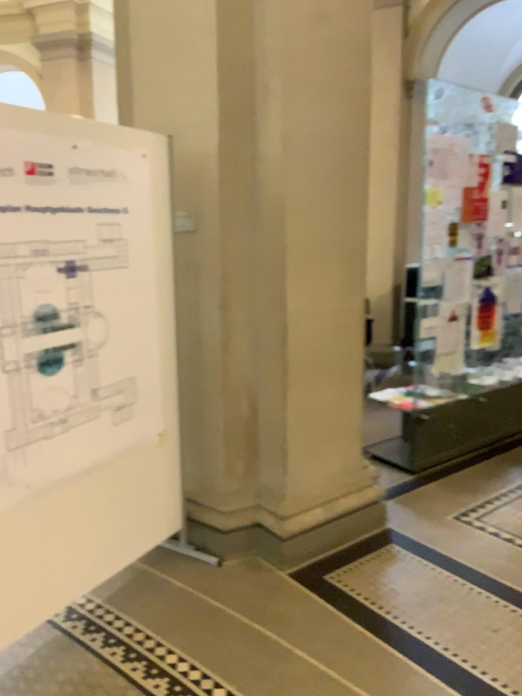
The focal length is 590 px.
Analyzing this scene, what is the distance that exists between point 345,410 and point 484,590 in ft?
3.28

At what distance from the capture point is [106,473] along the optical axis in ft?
7.72

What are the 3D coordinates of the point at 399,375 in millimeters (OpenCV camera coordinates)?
(1045, 222, 4453)

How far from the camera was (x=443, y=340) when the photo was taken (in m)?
3.84

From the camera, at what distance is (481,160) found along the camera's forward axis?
12.3ft

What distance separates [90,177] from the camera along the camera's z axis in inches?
84.0

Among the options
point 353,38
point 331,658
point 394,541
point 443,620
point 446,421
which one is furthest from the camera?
point 446,421

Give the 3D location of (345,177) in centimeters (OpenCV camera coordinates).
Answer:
(39, -78, 271)

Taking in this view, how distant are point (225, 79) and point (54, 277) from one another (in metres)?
1.18

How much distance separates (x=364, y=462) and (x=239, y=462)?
0.75m

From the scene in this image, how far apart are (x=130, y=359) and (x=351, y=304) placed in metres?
1.09

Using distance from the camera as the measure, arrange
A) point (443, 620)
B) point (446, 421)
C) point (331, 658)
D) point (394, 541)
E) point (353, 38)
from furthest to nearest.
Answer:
point (446, 421)
point (394, 541)
point (353, 38)
point (443, 620)
point (331, 658)

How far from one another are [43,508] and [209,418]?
93cm

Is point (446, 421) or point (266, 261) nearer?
point (266, 261)

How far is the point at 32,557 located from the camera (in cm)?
207

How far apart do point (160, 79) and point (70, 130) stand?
2.74ft

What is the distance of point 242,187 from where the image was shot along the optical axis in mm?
2633

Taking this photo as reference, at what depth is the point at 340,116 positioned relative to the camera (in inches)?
104

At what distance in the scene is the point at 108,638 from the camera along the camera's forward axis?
2.25m

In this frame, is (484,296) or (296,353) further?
(484,296)

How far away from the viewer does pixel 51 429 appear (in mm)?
2082

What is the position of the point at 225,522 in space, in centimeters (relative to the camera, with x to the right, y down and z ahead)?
(-18, 85, 283)

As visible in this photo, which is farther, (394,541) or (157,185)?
(394,541)
